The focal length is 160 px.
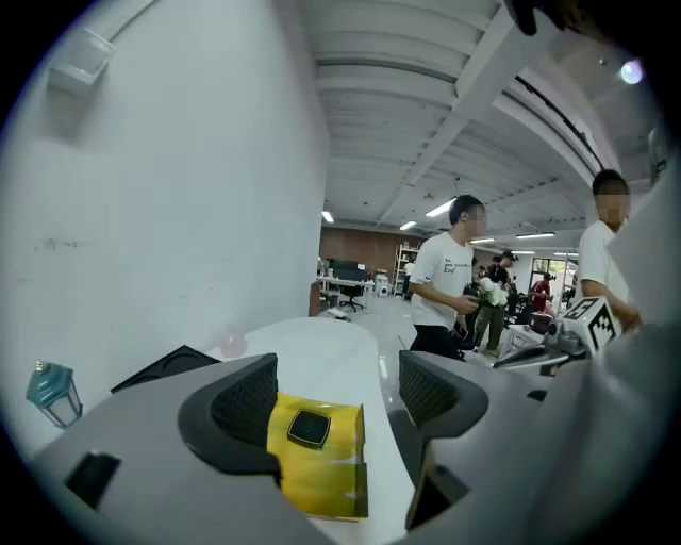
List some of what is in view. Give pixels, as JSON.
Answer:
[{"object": "small black square case", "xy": [310, 428]}]

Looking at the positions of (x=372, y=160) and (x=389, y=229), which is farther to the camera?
(x=389, y=229)

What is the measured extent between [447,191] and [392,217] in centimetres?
213.8

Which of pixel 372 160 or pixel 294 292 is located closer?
pixel 294 292

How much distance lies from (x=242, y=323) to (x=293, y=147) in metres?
0.997

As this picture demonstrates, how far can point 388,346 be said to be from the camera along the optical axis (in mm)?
2376

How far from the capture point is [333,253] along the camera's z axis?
194.31 inches

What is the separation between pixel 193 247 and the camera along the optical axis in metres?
0.332

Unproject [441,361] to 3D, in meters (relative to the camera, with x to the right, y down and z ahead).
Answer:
(0.050, 0.043, 0.066)

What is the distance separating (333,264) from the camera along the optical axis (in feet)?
13.251

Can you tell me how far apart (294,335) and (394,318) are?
3469 mm

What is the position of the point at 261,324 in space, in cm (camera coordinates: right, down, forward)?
(-39.1, 25.0, 73.6)

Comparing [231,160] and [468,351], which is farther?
[468,351]

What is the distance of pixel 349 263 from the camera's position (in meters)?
4.044

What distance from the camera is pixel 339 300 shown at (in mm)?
4264

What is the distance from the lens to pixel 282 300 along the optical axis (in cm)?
98.2

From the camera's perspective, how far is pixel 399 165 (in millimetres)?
2213

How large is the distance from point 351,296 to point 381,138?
3381 millimetres
